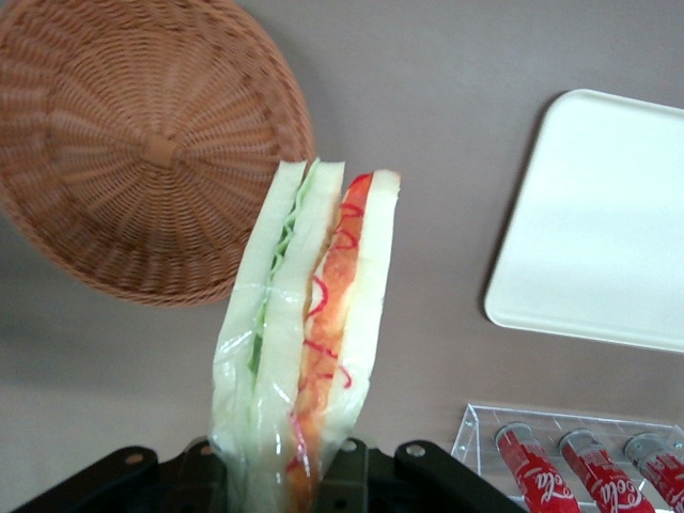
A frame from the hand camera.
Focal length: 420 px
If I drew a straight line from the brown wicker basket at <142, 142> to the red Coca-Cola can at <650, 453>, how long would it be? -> approx. 733 mm
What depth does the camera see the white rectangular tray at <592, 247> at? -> approx. 471 mm
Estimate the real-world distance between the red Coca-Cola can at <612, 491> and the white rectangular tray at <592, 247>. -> approx. 290 mm
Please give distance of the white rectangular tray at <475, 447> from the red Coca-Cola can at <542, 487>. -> approx. 114 mm
